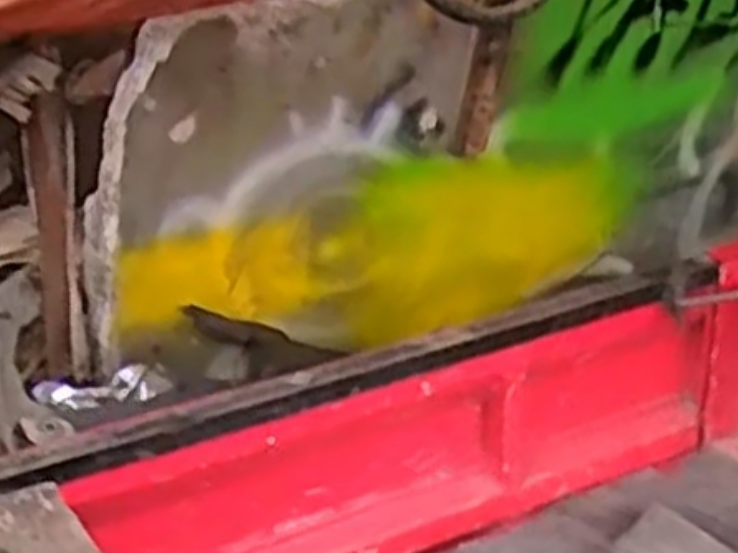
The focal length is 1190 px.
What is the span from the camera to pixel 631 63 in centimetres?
207.7

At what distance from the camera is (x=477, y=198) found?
2.09m

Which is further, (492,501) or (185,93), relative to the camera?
(185,93)

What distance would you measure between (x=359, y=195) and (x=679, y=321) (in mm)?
628

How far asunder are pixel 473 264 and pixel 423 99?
1.184 feet

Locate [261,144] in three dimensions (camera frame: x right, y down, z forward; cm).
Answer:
(-16.6, -20.4, 181.7)

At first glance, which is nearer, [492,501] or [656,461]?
[492,501]

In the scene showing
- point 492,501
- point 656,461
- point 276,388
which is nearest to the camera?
point 276,388

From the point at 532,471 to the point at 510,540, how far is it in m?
0.10

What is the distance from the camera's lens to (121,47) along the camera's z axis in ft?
5.93

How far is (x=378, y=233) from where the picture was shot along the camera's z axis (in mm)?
2025

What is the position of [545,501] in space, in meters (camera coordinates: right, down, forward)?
(0.225, 0.289, 1.561)

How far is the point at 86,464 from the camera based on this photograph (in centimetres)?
117.9

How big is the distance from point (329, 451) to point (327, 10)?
2.405ft

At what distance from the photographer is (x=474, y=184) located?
2072 millimetres

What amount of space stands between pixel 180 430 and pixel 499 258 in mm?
1063

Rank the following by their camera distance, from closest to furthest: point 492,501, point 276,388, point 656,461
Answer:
point 276,388 < point 492,501 < point 656,461

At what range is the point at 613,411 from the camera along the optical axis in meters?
1.60

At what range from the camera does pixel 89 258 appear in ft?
6.13

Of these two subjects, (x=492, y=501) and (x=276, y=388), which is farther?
(x=492, y=501)

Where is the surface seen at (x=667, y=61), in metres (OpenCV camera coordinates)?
(0.521, -0.378, 2.125)

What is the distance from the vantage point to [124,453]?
120.0 cm

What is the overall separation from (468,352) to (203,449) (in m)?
0.35
